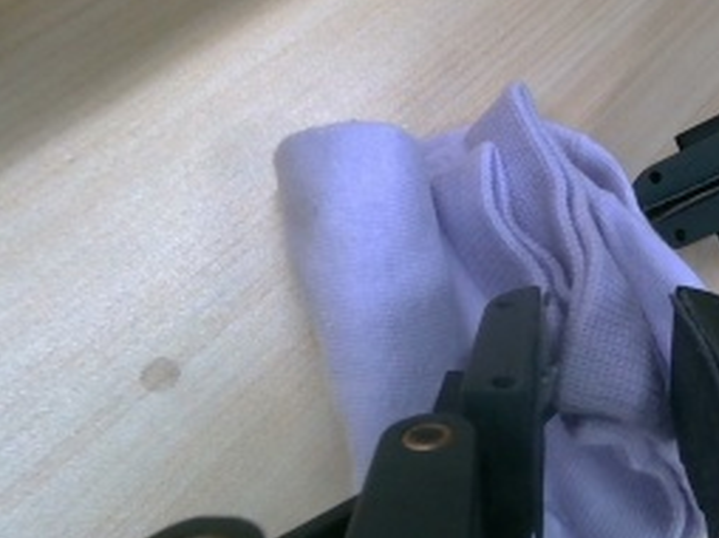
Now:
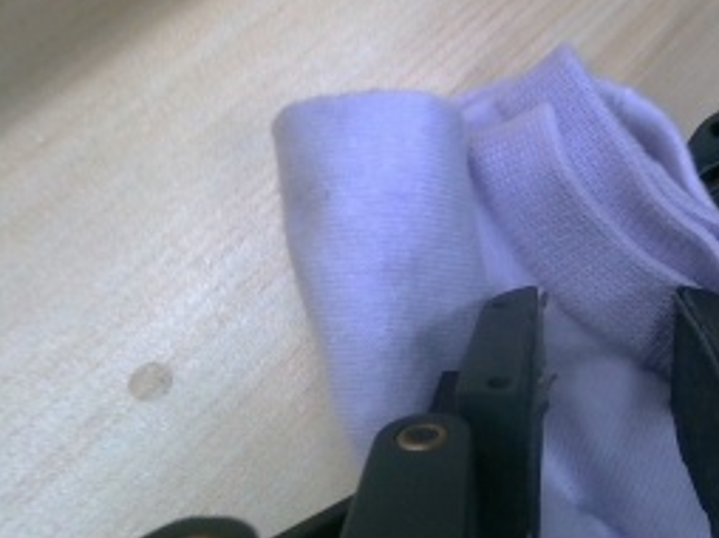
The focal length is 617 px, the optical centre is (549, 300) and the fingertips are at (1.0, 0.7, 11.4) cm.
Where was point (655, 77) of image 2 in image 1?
[605, 125]
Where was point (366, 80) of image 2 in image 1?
[355, 115]
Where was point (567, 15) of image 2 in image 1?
[532, 68]
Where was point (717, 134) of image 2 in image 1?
[655, 181]
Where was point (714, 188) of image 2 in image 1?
[653, 222]
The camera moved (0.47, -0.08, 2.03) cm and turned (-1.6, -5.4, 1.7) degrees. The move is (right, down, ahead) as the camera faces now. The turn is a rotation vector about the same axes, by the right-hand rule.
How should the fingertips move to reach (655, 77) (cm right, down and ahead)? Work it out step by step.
Match in image 1: (605, 125)
Lens distortion: small
With the camera's turn undone = (605, 125) rotated by (1.6, 5.4, -1.7) degrees = (659, 101)
Shift in y = 101 - 77 = 24 px
Pixels from centre = 101 - 300 = -199 px
Depth = (focal length × move down - pixels from centre × move ahead) / shift = (617 × (-0.08) - (-199) × 2.03) / 24 = (-49.36 - (-403.97)) / 24 = 354.61 / 24 = 14.8 cm
Right of the camera = (x - centre x) × depth / focal length = (655 - 549) × 14.8 / 617 = 2.5 cm
Down from the camera = (y - centre y) × depth / focal length = (77 - 300) × 14.8 / 617 = -5.3 cm
From the fingertips = (right, down, depth) - fingertips = (2.5, -5.3, 14.8) - (1.0, 0.7, 11.4) = (1.5, -6.0, 3.4) cm
If I closed now, would that point be between the fingertips? no
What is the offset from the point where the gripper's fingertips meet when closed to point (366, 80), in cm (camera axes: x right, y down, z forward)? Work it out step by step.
Match in image 1: (355, 115)
Lens distortion: small
With the camera's turn undone = (355, 115) rotated by (1.6, 5.4, -1.7) degrees = (410, 106)
Shift in x = 410 - 366 = 44 px
Pixels from centre = 410 - 549 = -139 px
Depth = (focal length × move right - pixels from centre × move ahead) / shift = (617 × 0.47 - (-139) × 2.03) / 44 = (289.99 - (-282.17)) / 44 = 572.16 / 44 = 13.0 cm
Right of the camera = (x - centre x) × depth / focal length = (366 - 549) × 13.0 / 617 = -3.9 cm
Down from the camera = (y - centre y) × depth / focal length = (80 - 300) × 13.0 / 617 = -4.6 cm
From the fingertips = (right, down, depth) - fingertips = (-3.9, -4.6, 13.0) - (1.0, 0.7, 11.4) = (-4.9, -5.3, 1.6) cm
If I closed now, would that point be between the fingertips? no
